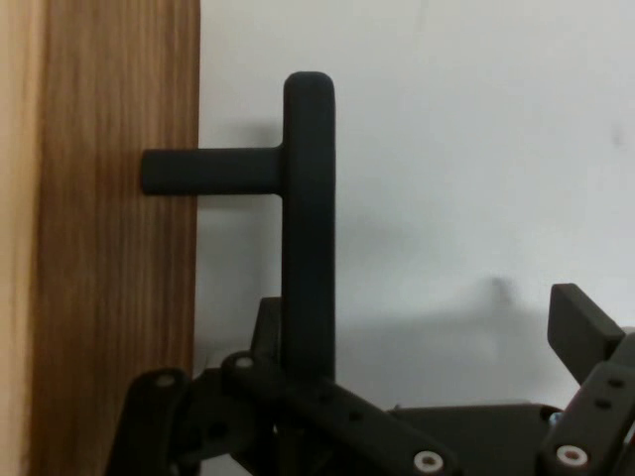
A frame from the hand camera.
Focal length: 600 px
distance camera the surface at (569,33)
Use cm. Estimated at 22.1 cm.
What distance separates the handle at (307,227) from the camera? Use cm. Approximately 14.7 cm.
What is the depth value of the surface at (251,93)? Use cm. About 23.5 cm.
